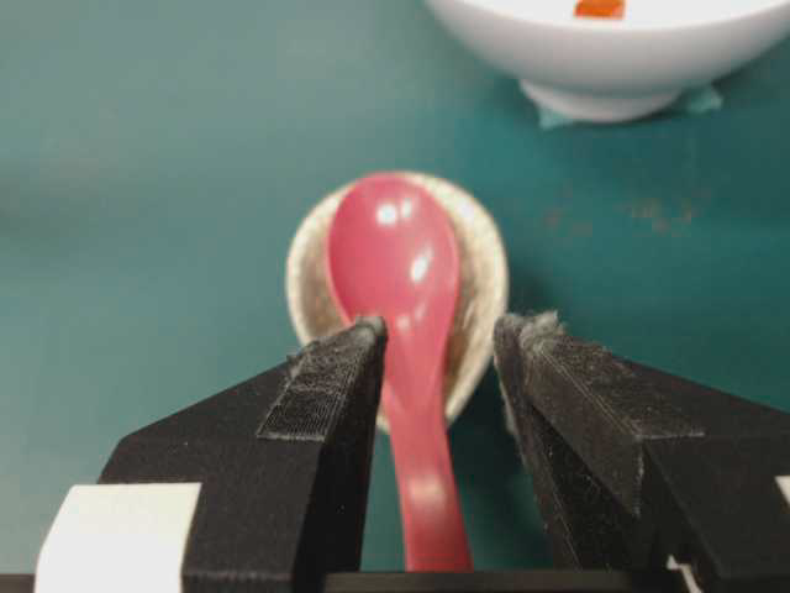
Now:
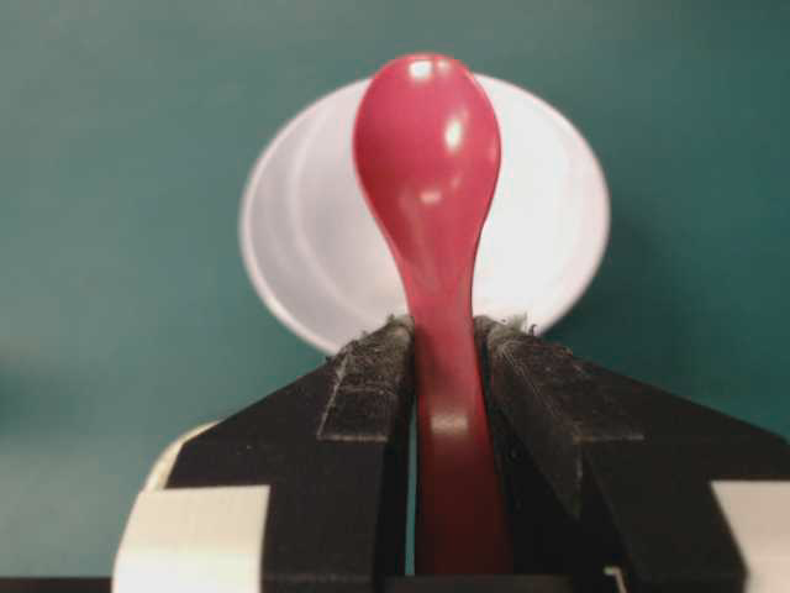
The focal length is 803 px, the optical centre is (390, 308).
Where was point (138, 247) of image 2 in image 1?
[244, 61]
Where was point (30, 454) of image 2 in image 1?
[119, 267]
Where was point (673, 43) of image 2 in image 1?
out of view
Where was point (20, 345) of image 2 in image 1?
[103, 160]
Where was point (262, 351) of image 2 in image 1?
[411, 147]
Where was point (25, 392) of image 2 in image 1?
[110, 206]
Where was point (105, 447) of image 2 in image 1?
[218, 255]
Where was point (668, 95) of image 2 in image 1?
out of view
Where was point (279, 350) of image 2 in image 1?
[433, 144]
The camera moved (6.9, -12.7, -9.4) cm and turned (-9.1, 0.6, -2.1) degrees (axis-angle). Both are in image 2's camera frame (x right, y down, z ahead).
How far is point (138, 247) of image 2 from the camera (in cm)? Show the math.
Same point in image 1: (244, 61)
Lens distortion: small
Corrected for the turn = (244, 61) rotated by (9.1, -0.6, 2.1) degrees = (238, -94)
Parallax in y = -94 − 247 = -341 px
Pixels from centre = -94 − 308 = -402 px
Depth = (focal length × move down − pixels from centre × move ahead) / parallax = (803 × (-12.7) − (-402) × (-9.4)) / (-341) = (-10198.1 − 3778.8) / (-341) = -13976.9 / (-341) = 41.0 cm
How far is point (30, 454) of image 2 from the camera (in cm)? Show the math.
Same point in image 1: (119, 267)
Lens distortion: small
Corrected for the turn = (119, 267) rotated by (9.1, -0.6, 2.1) degrees = (108, 126)
Parallax in y = 126 − 454 = -328 px
Pixels from centre = 126 − 308 = -182 px
Depth = (focal length × move down − pixels from centre × move ahead) / parallax = (803 × (-12.7) − (-182) × (-9.4)) / (-328) = (-10198.1 − 1710.8) / (-328) = -11908.9 / (-328) = 36.3 cm
